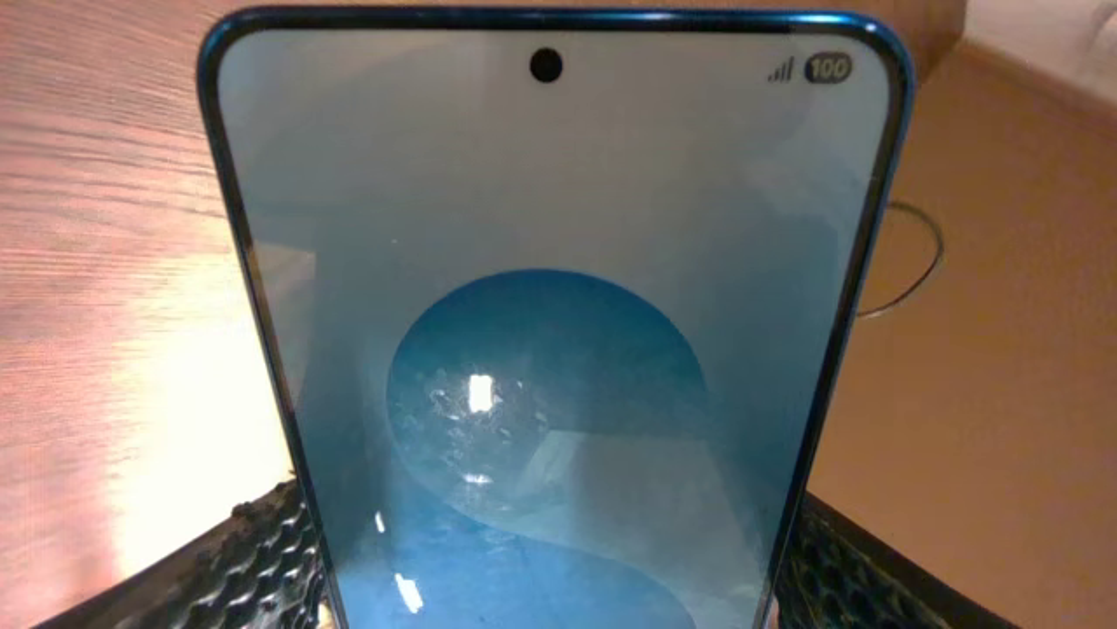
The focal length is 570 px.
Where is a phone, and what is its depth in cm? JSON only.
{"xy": [555, 194], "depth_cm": 6.6}
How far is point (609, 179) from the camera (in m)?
0.065
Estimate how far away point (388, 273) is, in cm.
7.1
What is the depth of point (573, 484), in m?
0.084
